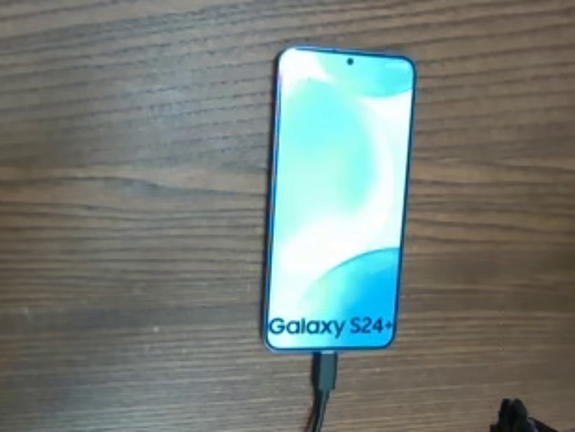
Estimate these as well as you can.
<question>Need to know the nearer one: pixel <525, 62> or pixel <36, 302>.</question>
<answer>Pixel <36, 302> is in front.</answer>
<question>Please report the distance between the lens and pixel <330, 121>. [inches]</question>
<answer>Roughly 12.6 in.</answer>
<question>Need to know how much deeper pixel <562, 205> is than pixel <222, 317>. [inches]</question>
<answer>It's 2.3 in farther away.</answer>
<question>Could you estimate how far pixel <454, 205> is from the camera? [inches]</question>
<answer>Its depth is about 14.0 in.</answer>
<question>Can you tell how far pixel <15, 323> is from the camera? [inches]</question>
<answer>About 11.3 in from the camera.</answer>
